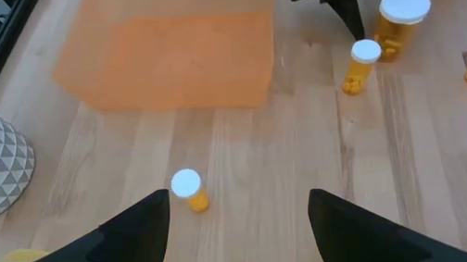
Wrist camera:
The gripper's remaining advance to be level with the bottle located at (x=406, y=5) is twenty-four centimetres.
In the gripper's camera frame, the direction toward the bottle located at (x=406, y=5) is up.
Relative to my fingers, the bottle located at (x=406, y=5) is on my right.
